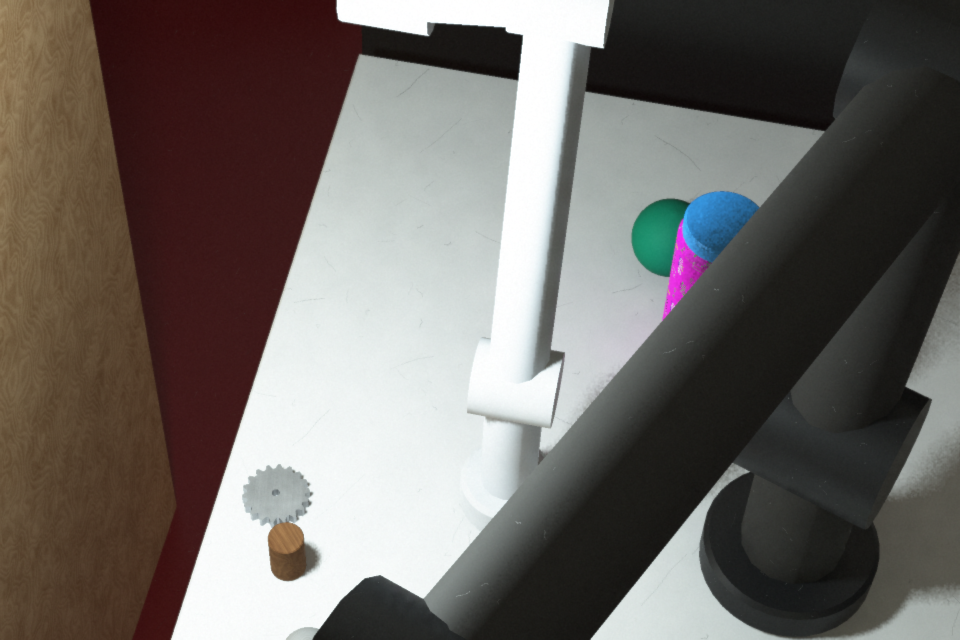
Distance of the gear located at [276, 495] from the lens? 1.58m
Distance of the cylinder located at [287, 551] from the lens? 1.50m
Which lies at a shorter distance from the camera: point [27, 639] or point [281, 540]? point [281, 540]
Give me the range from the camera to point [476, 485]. 1.55m
